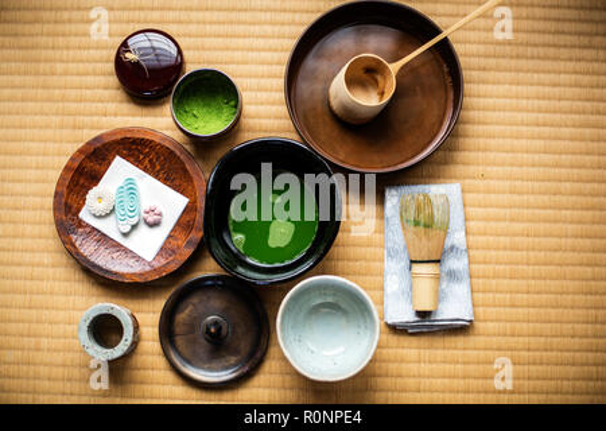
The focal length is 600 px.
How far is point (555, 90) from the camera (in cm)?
60.3
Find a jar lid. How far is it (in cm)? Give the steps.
Position in the image: (214, 329)
Endpoints: (167, 357), (260, 302)
Size in pixels = √((260 − 167)² + (357 − 302)²) = 108 px
Real size ≈ 10.3 cm
Depth = focal length × real size / size in pixels = 600 × 10.3 / 108 = 57.2 cm
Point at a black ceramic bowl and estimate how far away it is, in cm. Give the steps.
Position in the image: (225, 195)
Endpoints: (252, 282), (280, 138)
Size in pixels = √((280 − 252)² + (282 − 138)²) = 147 px
Real size ≈ 13.5 cm
Depth = focal length × real size / size in pixels = 600 × 13.5 / 147 = 55.1 cm
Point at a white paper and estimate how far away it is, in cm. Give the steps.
Position in the image: (148, 197)
Endpoints: (111, 164), (160, 247)
Size in pixels = √((160 − 111)² + (247 − 164)²) = 96 px
Real size ≈ 9.3 cm
Depth = focal length × real size / size in pixels = 600 × 9.3 / 96 = 58.1 cm
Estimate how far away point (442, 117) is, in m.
0.587
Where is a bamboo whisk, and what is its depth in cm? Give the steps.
Position in the image: (424, 244)
Endpoints: (424, 193), (426, 310)
Size in pixels = √((426 − 424)² + (310 − 193)²) = 117 px
Real size ≈ 11.1 cm
Depth = focal length × real size / size in pixels = 600 × 11.1 / 117 = 56.9 cm
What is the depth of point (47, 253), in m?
0.593
